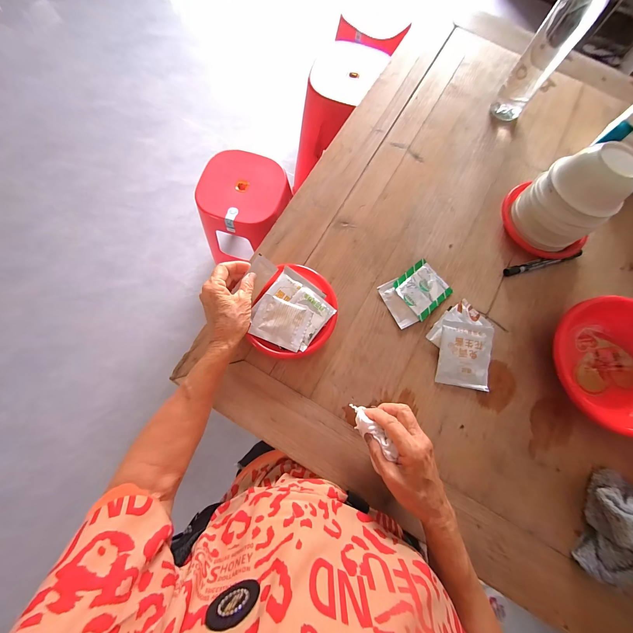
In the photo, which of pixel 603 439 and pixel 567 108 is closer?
pixel 603 439

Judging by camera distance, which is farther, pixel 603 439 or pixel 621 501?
pixel 603 439

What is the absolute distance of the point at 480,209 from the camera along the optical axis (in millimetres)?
484

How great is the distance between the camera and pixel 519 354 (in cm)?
42.1

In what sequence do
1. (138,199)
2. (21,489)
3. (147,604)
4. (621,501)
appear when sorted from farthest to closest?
(138,199), (21,489), (621,501), (147,604)

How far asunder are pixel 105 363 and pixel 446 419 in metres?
1.359

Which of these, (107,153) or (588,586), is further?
(107,153)

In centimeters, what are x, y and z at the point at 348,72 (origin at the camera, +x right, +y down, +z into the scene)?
(11.0, -82.3, 92.5)

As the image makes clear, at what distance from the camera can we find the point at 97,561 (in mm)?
203

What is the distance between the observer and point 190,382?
12.77 inches

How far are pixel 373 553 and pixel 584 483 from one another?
0.332 m

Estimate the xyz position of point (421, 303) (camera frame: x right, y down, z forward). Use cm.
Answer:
(16.7, -2.1, 43.3)

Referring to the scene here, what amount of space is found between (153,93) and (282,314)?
200.0cm

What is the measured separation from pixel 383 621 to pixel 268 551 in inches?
3.93

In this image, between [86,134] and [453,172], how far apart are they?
1.934 m

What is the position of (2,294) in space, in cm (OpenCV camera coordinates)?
(-151.2, -10.6, 131.8)

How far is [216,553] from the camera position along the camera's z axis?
0.255 meters

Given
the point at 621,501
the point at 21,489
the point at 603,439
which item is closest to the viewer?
the point at 621,501

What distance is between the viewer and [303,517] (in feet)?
0.872

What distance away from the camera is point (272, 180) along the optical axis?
923 mm

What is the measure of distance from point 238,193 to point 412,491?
0.935 meters

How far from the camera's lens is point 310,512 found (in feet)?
0.906

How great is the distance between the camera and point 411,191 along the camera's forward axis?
0.493 meters
